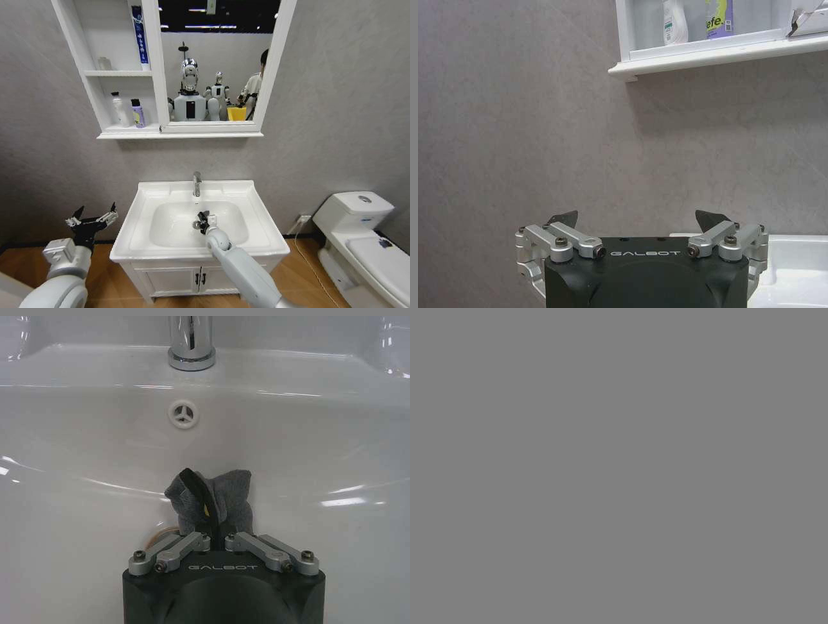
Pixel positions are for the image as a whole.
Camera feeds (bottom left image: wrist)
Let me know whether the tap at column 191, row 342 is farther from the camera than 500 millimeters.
no

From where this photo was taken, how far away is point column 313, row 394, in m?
0.226 meters

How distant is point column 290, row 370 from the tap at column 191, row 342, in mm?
104 millimeters

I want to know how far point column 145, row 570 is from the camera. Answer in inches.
4.5 inches

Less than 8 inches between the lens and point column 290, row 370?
no

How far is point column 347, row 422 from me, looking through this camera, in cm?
22.5 centimeters

